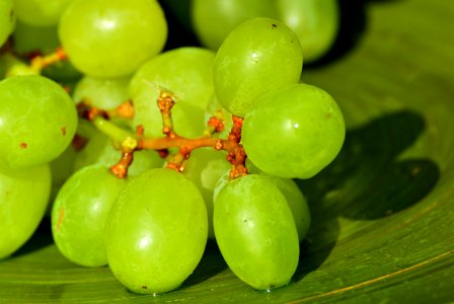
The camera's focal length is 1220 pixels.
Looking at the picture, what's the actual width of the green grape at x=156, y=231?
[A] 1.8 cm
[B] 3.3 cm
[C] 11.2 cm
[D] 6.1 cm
[A] 1.8 cm
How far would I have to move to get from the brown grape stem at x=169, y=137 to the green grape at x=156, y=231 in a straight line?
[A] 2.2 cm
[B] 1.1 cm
[A] 2.2 cm
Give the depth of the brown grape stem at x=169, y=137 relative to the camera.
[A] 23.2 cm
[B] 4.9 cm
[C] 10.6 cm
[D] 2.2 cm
[A] 23.2 cm
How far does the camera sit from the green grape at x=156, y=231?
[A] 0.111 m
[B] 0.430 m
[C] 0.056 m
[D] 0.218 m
[D] 0.218 m
